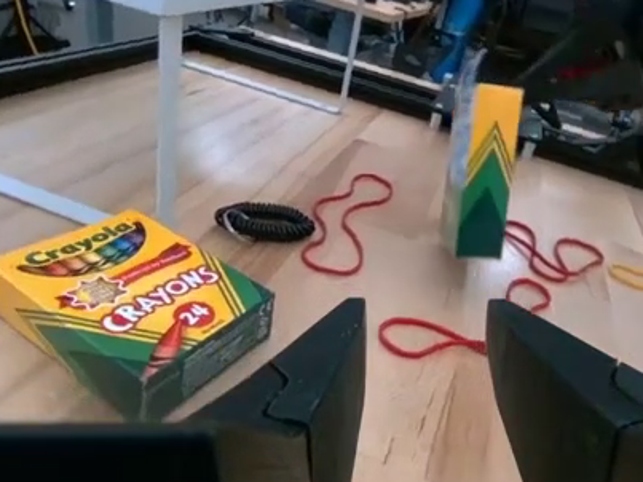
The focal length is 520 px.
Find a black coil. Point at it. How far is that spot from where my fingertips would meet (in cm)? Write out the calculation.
Where the fingertips would meet: at (430, 326), depth ≈ 11.0 cm
Black coil: at (267, 222), depth ≈ 32.0 cm
Ahead = object depth - fingertip depth = 32.0 - 11.0 = 21.0 cm
Right of the fingertips ≈ -8.1 cm
Down from the fingertips ≈ -2.7 cm
Straight-line distance = √(ahead² + right² + down²) = √(21.0² + (-8.1)² + (-2.7)²) = 22.7 cm
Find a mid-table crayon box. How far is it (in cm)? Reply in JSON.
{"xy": [128, 304], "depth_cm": 20.8}
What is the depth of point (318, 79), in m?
0.610
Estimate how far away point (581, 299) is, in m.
0.344
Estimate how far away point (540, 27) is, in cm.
50.8
